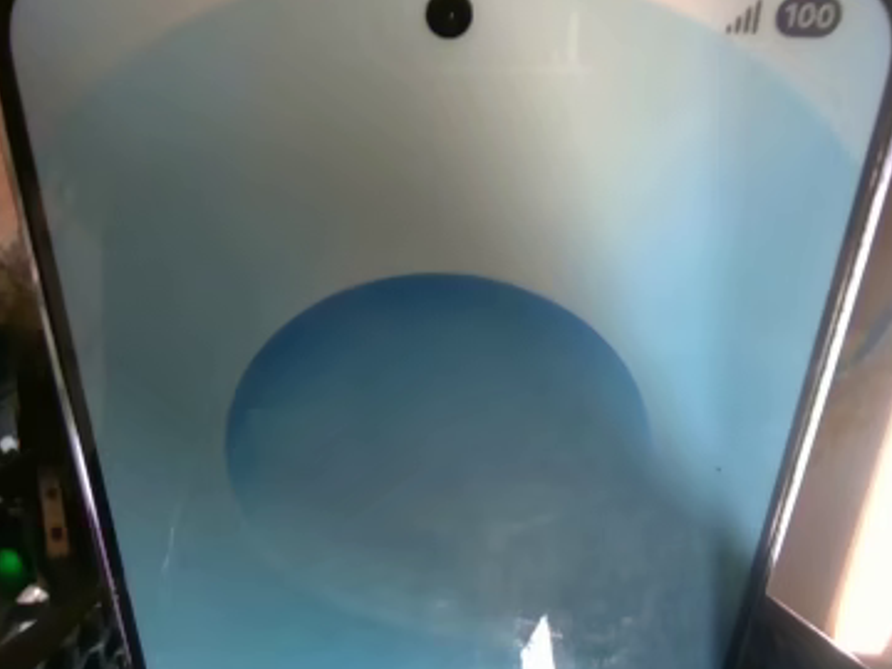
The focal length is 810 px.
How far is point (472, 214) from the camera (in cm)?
6.9
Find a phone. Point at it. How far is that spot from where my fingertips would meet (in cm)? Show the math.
Where the fingertips would meet: at (426, 626), depth ≈ 9.5 cm
Phone: at (452, 177), depth ≈ 6.8 cm
Forward = object depth − fingertip depth = 6.8 − 9.5 = -2.7 cm
Right of the fingertips ≈ 0.2 cm
Down from the fingertips ≈ -4.8 cm
Distance = √(forward² + right² + down²) = √((-2.7)² + 0.2² + (-4.8)²) = 5.5 cm
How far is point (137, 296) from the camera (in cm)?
7.3
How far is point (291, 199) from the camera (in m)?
0.069
